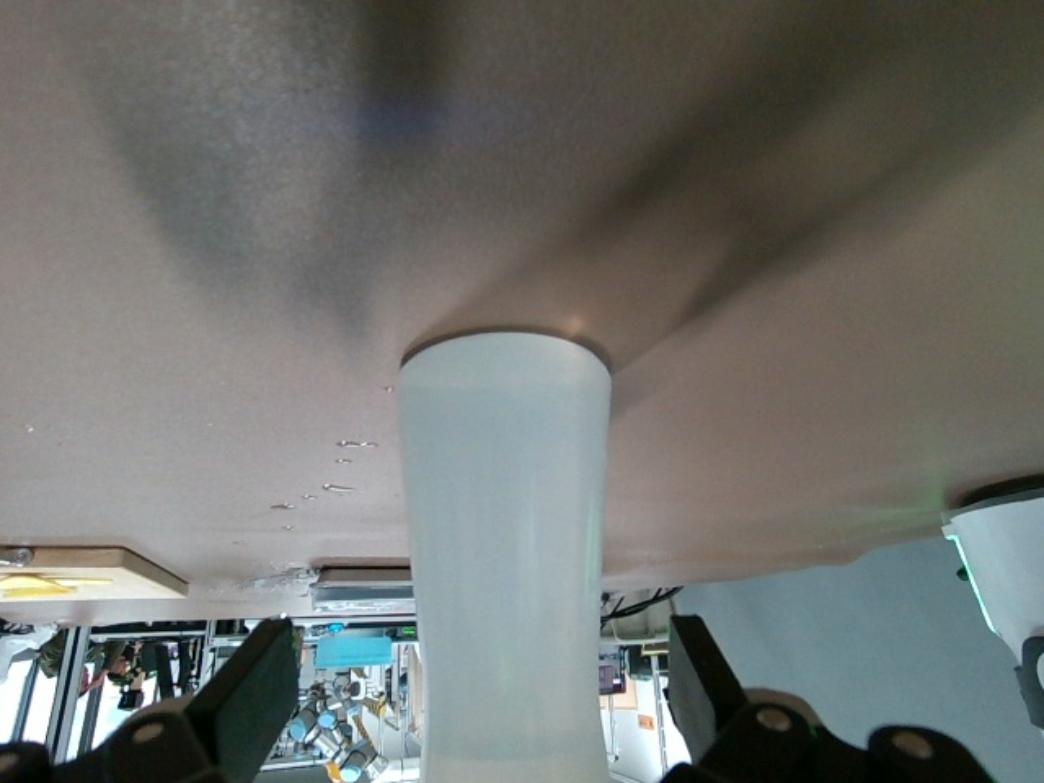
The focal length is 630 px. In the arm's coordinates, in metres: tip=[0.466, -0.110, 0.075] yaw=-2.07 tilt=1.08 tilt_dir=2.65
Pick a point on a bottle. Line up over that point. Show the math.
Bottle: pixel (506, 553)
Spot straight below the gripper: (484, 623)
Offset right in the picture ≈ 0.006 m
Offset up in the picture ≈ 0.000 m
Picture right, in the arm's axes = (cos(yaw), sin(yaw)) = (cos(-2.07), sin(-2.07)) = (-0.479, -0.878)
Picture up, in the arm's axes = (-sin(yaw), cos(yaw)) = (0.878, -0.479)
Move = offset right × picture right + offset up × picture up = 0.006 × (-0.479, -0.878) + 0.000 × (0.878, -0.479) = (-0.003, -0.005) m
Goal = tip + move = (0.466, -0.110) + (-0.003, -0.005) = (0.463, -0.115) m
Length of the move = √((-0.003)² + (-0.005)²) = 0.006 m
Already lined up (within 0.02 m)? 0.006 < 0.02, so yes
